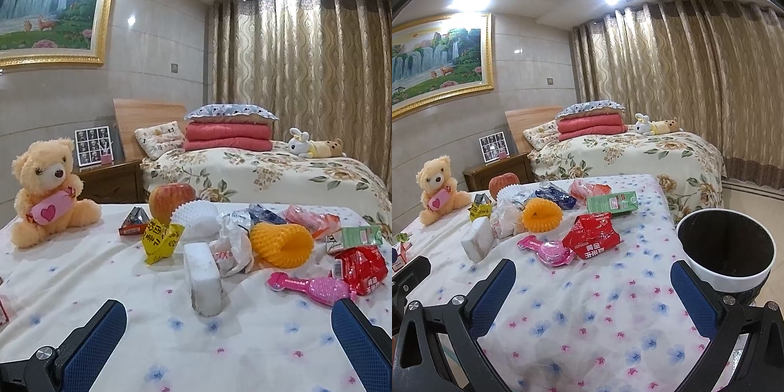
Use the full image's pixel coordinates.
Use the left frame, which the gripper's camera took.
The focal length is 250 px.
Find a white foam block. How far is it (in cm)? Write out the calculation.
Location: (203, 283)
Edges: (188, 282), (220, 275)
Size in the image = sqrt((220 - 188)**2 + (282 - 275)**2) = 33 px
Physical size ~ 3.1 cm
Depth = focal length * physical size / size in the image = 250 * 3.1 / 33 = 23.5 cm
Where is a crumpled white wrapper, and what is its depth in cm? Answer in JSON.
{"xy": [233, 249], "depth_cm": 29.1}
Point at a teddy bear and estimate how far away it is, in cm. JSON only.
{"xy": [50, 190], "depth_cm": 37.6}
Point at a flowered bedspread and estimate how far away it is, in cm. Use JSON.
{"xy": [239, 388], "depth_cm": 16.4}
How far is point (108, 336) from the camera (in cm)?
8.7
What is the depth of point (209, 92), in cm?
236.1
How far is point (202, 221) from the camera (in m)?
0.395
